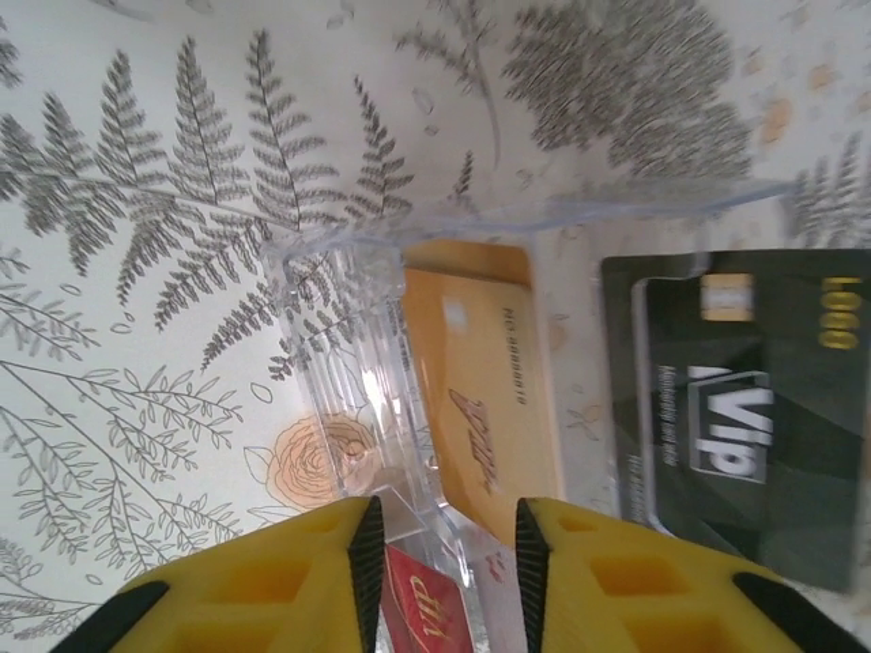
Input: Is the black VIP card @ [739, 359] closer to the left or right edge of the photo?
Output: right
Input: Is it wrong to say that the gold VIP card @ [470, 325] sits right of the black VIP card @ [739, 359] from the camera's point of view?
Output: yes
